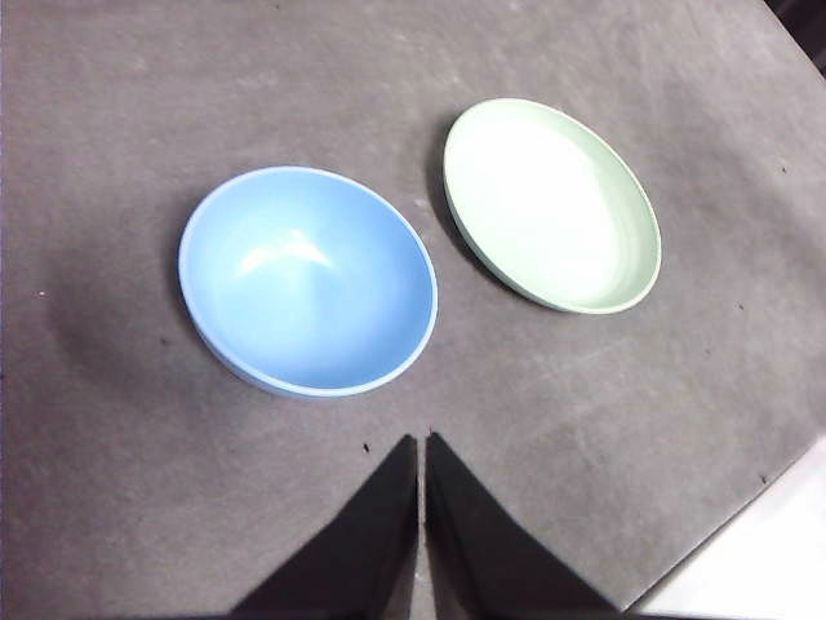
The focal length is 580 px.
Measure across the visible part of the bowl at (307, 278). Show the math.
Real size ~ 14.0 cm
Opposite edges: (180, 282), (435, 282)
Size in pixels = 435 - 180 = 255 px
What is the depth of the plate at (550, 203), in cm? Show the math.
Real size ~ 20.2 cm
Opposite edges: (458, 117), (641, 300)
Size in pixels = sqrt((641 - 458)**2 + (300 - 117)**2) = 259 px
Depth = focal length * real size / size in pixels = 580 * 20.2 / 259 = 45.2 cm
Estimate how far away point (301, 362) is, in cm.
33.0
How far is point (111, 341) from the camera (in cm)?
30.5
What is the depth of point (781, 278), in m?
0.59
